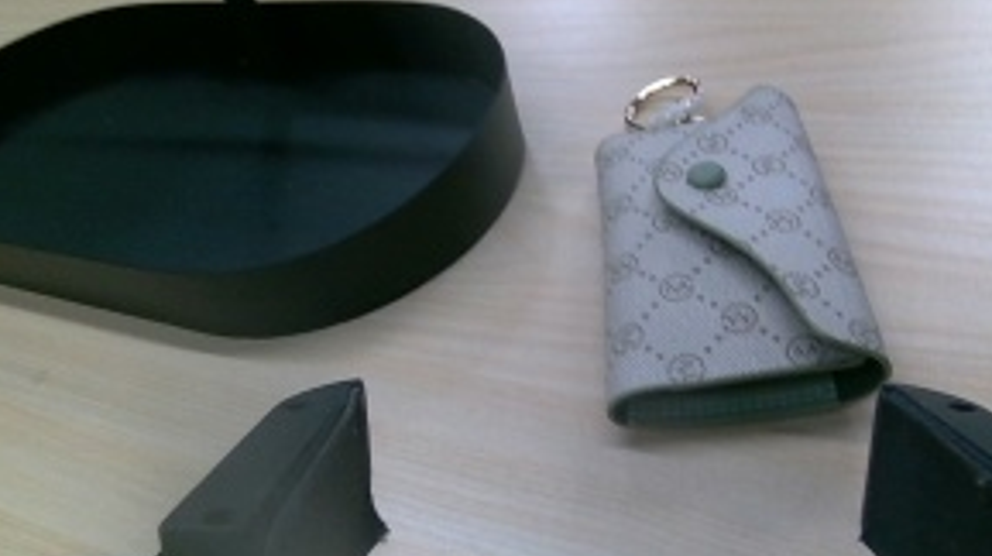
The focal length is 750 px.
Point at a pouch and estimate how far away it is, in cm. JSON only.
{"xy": [736, 307], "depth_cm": 18.0}
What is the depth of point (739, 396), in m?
0.179
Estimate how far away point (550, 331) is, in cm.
21.7
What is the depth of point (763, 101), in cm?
22.4
